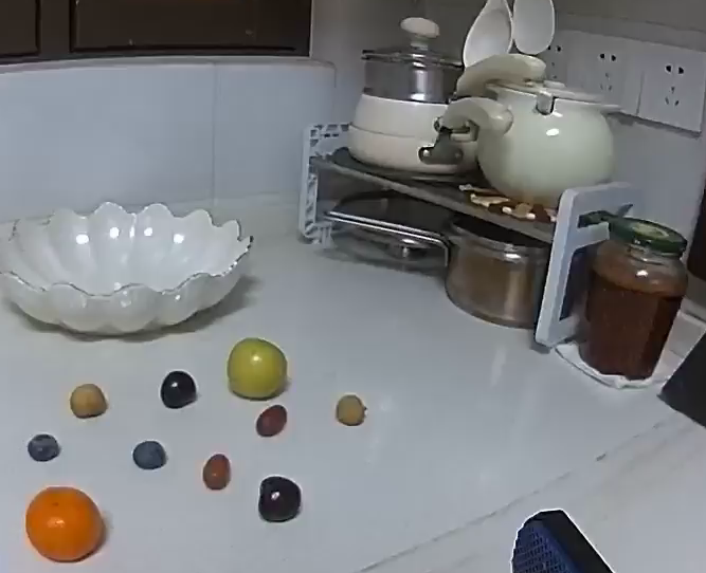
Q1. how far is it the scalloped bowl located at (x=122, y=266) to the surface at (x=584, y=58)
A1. Approximately 62.8 centimetres.

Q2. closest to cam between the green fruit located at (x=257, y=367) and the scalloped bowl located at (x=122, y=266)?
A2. The green fruit.

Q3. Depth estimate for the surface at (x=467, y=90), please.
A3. Approximately 73.3 centimetres.

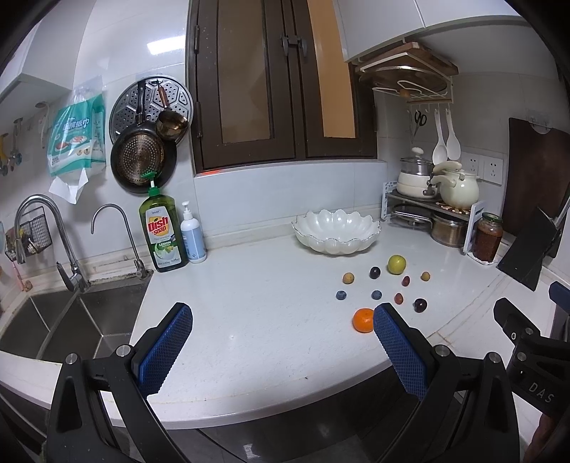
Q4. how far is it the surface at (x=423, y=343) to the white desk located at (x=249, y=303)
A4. Approximately 42.1 centimetres.

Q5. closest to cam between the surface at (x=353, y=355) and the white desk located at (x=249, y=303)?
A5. The surface at (x=353, y=355).

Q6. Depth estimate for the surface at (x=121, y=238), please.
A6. Approximately 61.5 centimetres.

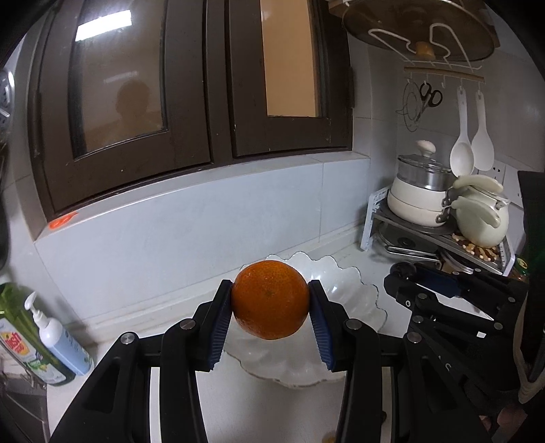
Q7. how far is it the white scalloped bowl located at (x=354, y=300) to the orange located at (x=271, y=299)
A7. Approximately 32.1 centimetres.

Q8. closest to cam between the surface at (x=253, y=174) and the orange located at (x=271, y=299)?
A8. The orange located at (x=271, y=299).

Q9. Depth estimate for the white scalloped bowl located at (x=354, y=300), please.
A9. Approximately 35.9 centimetres.

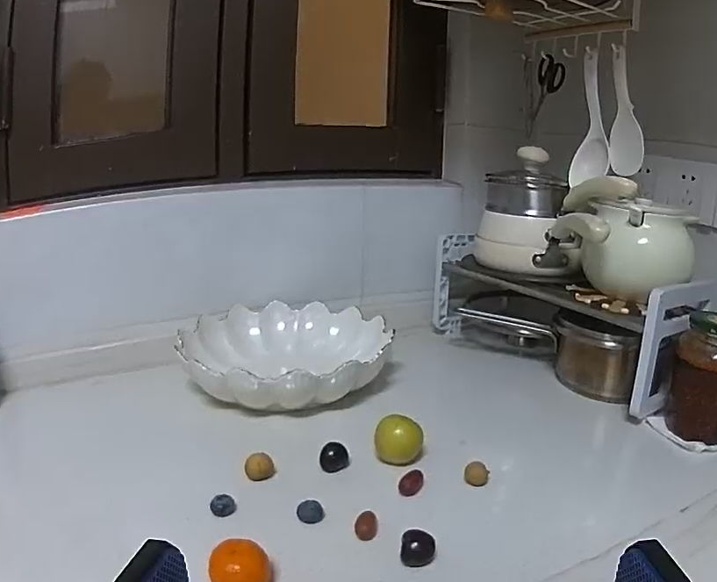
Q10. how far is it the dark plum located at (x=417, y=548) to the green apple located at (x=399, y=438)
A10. Approximately 14.2 centimetres.

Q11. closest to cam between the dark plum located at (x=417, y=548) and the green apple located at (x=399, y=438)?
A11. The dark plum.

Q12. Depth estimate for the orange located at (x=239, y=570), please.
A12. Approximately 33.0 centimetres.

